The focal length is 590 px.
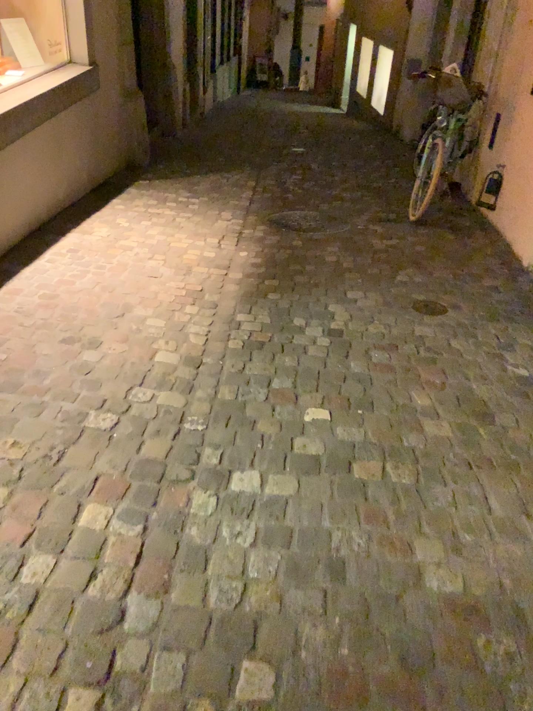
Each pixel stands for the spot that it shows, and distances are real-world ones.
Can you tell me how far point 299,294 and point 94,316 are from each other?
1114mm

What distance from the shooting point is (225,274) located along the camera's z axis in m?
3.43

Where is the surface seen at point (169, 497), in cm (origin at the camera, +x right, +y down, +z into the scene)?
(-29, 45, 177)

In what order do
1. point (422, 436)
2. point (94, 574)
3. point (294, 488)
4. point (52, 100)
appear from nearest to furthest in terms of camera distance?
point (94, 574)
point (294, 488)
point (422, 436)
point (52, 100)

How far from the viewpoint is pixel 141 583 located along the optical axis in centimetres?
149

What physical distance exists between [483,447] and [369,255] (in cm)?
204

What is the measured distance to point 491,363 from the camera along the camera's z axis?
2.62 meters

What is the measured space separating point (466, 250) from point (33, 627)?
11.5ft

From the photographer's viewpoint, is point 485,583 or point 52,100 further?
point 52,100

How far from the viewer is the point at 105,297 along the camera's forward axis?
297 cm

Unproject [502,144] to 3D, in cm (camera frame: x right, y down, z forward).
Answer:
(182, -156, 453)

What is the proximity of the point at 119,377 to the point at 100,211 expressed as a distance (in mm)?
2325

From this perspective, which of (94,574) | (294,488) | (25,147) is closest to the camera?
(94,574)

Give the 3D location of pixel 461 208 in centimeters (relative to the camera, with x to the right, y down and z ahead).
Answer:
(162, -116, 489)

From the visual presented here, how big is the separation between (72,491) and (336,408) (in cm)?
100

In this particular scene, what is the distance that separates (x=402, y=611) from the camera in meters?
1.45

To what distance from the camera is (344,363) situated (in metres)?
2.57

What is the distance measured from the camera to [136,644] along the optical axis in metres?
1.34

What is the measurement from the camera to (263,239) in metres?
4.10

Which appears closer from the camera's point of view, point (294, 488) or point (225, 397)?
point (294, 488)

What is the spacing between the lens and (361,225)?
4.49m

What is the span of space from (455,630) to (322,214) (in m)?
3.76

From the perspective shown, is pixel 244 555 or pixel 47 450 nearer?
pixel 244 555
